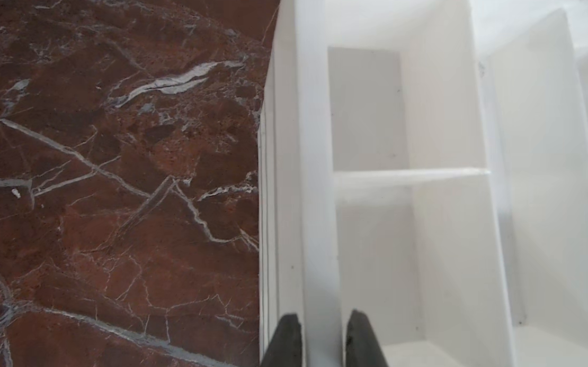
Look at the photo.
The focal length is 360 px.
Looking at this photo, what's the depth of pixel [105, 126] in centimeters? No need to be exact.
About 34 centimetres
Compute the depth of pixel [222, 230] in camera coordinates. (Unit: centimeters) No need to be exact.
About 35 centimetres
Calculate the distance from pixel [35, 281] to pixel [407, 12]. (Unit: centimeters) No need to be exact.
About 35 centimetres
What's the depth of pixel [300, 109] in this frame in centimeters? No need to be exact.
About 9 centimetres
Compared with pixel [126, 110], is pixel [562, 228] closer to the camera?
Yes
